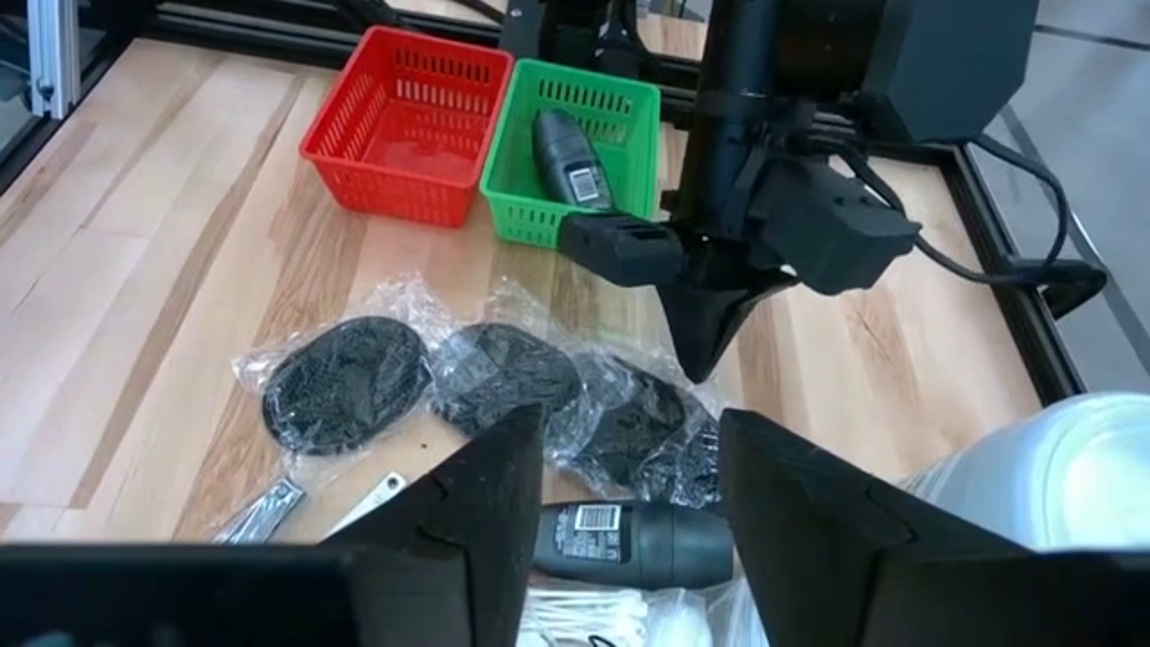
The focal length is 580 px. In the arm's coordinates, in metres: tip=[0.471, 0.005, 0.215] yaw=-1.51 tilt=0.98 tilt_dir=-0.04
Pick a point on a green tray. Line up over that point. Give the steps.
Green tray: at (613, 105)
Spot straight below the gripper: (528, 619)
Offset right in the image: about 0.044 m
Offset up in the image: about 0.363 m
Image right, in the arm's axes = (cos(yaw), sin(yaw)) = (cos(-1.51), sin(-1.51)) = (0.061, -0.998)
Image up, in the arm's axes = (-sin(yaw), cos(yaw)) = (0.998, 0.061)
Move = offset right * image right + offset up * image up = 0.044 * (0.061, -0.998) + 0.363 * (0.998, 0.061) = (0.365, -0.022) m
Target = tip + move = (0.471, 0.005) + (0.365, -0.022) = (0.836, -0.017) m
Distance to move = sqrt(0.365^2 + (-0.022)^2) = 0.366 m
Already lined up (within 0.02 m)? 0.366 >= 0.02, so no
